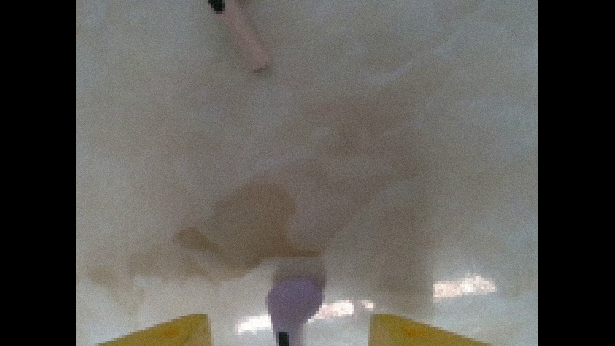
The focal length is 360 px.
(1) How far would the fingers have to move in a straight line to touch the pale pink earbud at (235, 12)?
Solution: 0.082 m.
